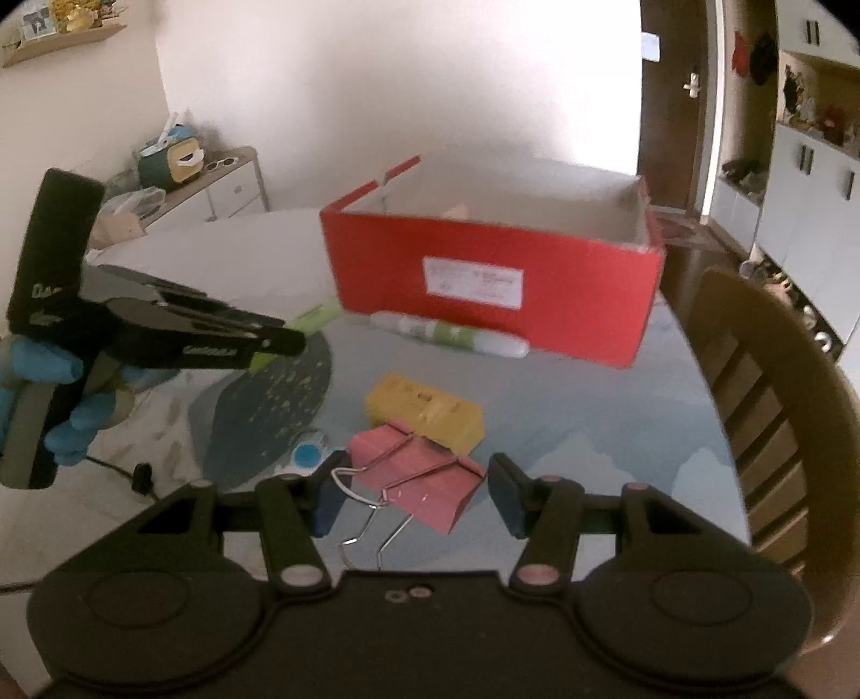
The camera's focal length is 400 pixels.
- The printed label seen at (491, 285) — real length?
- Around 3.0 inches, longest side.
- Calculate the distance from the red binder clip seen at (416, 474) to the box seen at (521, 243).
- Roughly 7.0 inches in a straight line.
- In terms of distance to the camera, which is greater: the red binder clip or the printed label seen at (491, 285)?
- The printed label is deeper.
